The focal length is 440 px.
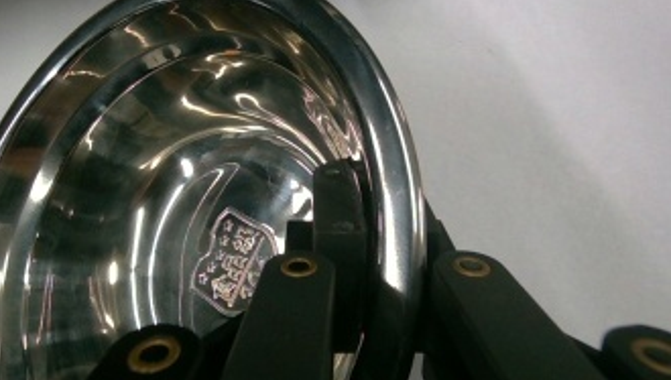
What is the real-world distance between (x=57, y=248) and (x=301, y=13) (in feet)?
0.382

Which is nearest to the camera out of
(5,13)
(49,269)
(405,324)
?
(405,324)

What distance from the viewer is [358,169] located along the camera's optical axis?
8.5 centimetres

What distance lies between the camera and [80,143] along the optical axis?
147 millimetres

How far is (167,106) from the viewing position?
0.144 m

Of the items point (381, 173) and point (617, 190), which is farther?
point (617, 190)

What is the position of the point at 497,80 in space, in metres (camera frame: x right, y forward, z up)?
(0.053, 0.144, 0.036)

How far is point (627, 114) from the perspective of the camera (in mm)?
130

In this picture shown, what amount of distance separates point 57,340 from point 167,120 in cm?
7.7

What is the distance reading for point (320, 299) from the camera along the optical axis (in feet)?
0.205

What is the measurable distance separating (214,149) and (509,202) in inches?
3.70

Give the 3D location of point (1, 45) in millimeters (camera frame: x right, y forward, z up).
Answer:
(-182, 231, 79)

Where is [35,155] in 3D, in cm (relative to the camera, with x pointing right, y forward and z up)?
(-10.0, 14.2, 1.1)

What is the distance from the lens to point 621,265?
12.3 cm

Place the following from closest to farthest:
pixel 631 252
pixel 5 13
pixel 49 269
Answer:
pixel 631 252 < pixel 49 269 < pixel 5 13

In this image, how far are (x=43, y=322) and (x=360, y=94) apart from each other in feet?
0.413

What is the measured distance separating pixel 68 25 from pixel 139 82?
116mm

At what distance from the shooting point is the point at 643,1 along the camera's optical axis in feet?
0.444

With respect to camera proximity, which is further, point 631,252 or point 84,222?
point 84,222

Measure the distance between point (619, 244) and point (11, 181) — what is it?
185mm

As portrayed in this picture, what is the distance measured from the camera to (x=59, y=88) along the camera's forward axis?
5.35 inches

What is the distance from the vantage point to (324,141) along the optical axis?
112mm

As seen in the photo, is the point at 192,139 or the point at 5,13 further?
the point at 5,13
